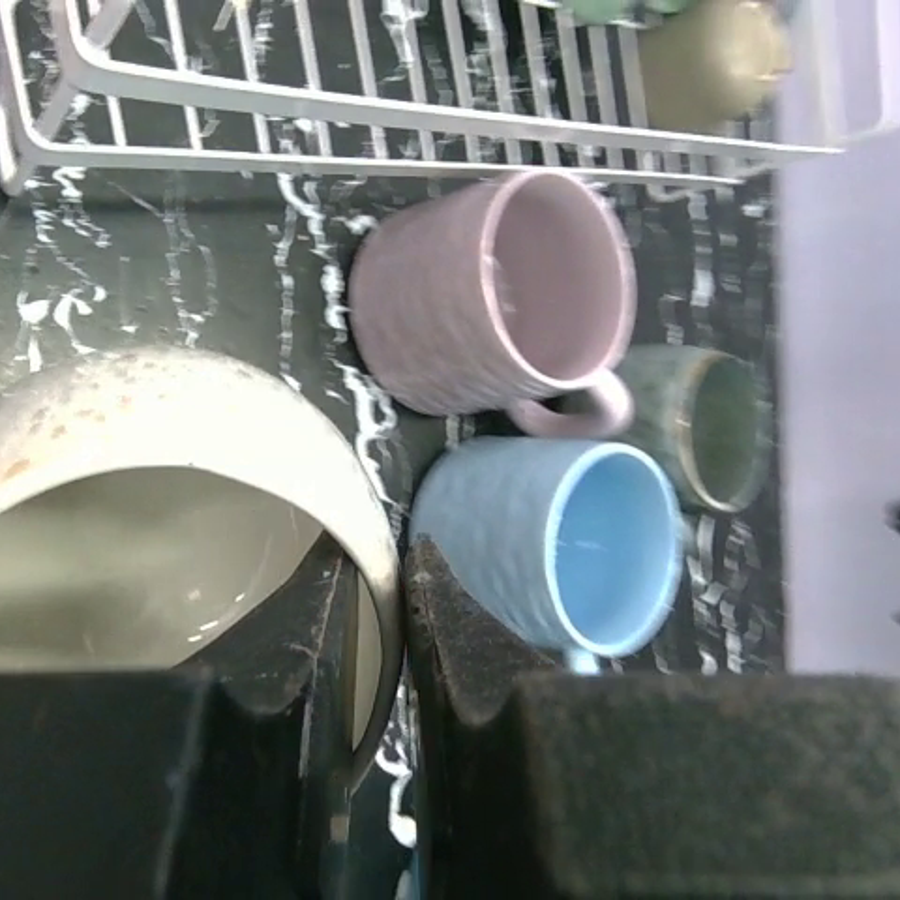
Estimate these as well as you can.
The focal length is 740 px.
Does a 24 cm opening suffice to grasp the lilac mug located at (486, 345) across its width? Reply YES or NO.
YES
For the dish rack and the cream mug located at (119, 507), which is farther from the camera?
My answer is the dish rack.
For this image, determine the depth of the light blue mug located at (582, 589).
The depth is 34.8 cm.
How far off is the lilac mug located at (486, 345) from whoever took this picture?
Close to 28.5 cm.
